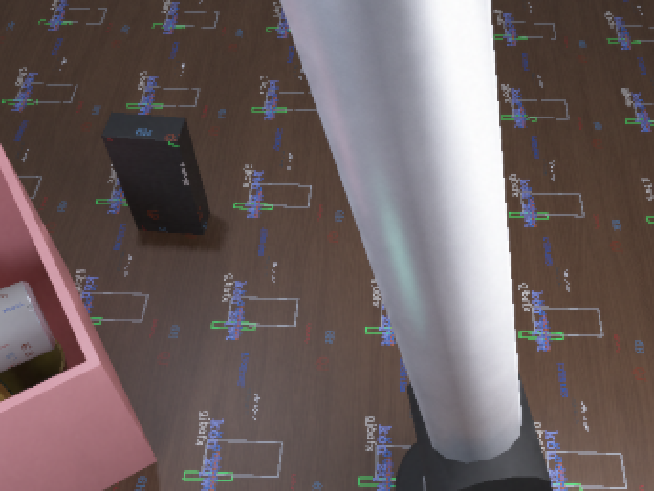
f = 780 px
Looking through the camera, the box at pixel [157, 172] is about 0.95 metres away.
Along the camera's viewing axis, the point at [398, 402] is 0.89 metres out.
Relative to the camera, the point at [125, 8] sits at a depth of 1.33 metres.
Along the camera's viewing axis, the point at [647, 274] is 0.97 metres out.
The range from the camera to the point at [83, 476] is 0.80 metres.
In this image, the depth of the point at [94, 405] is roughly 0.72 metres.
